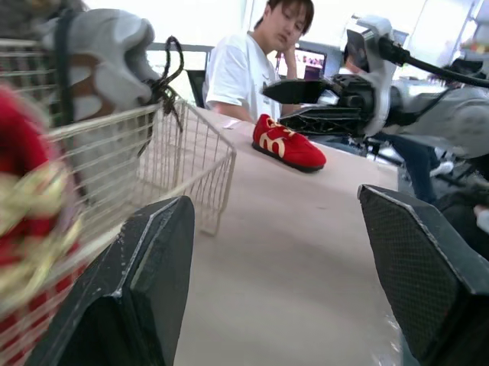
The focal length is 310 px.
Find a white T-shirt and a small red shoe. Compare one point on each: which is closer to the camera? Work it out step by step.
White T-shirt: pixel (240, 69), depth ≈ 104.8 cm
Small red shoe: pixel (273, 140), depth ≈ 59.3 cm
Depths: 59.3 < 104.8
Answer: small red shoe
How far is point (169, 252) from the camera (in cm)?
7.0
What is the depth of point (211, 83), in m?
1.012
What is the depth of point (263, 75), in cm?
115.5
